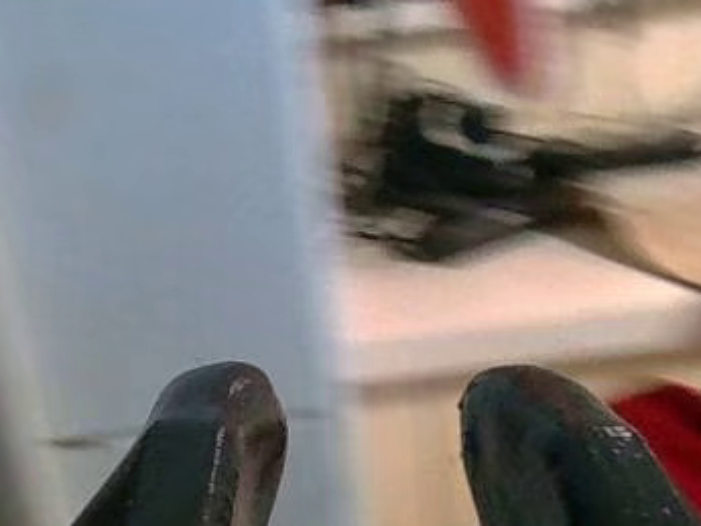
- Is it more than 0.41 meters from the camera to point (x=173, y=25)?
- No.
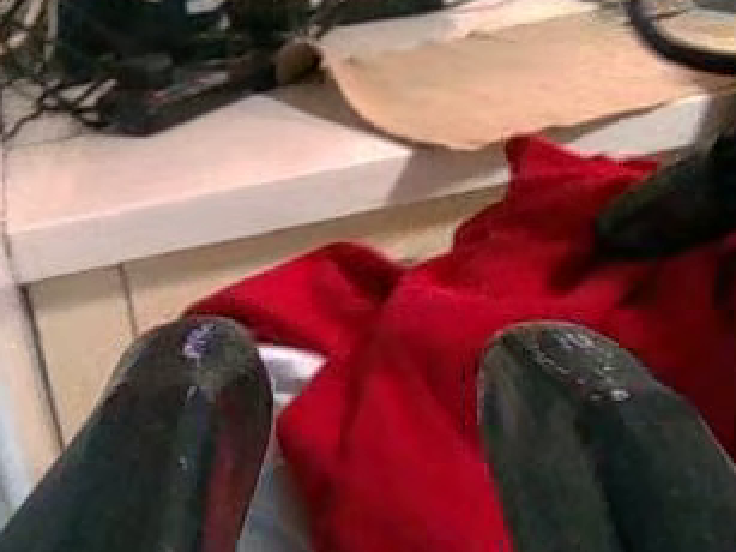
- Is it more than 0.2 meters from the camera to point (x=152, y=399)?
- No.
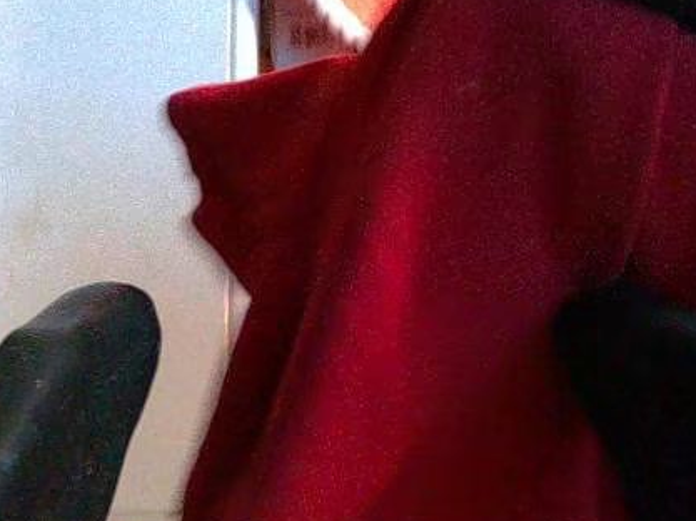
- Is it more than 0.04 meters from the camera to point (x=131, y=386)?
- Yes.
